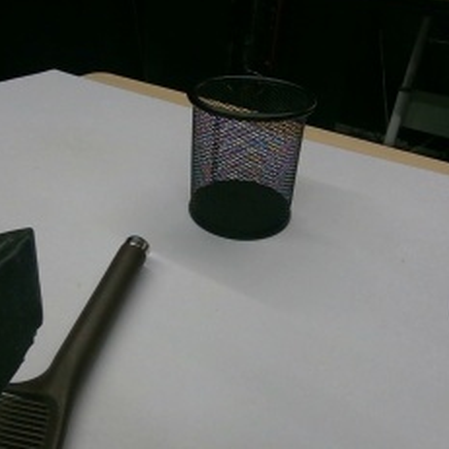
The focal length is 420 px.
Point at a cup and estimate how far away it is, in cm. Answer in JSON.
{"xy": [247, 156], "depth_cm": 27.8}
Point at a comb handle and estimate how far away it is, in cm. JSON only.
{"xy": [88, 325], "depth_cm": 22.2}
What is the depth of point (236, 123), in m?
0.266
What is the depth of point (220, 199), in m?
0.303
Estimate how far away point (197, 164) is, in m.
0.307
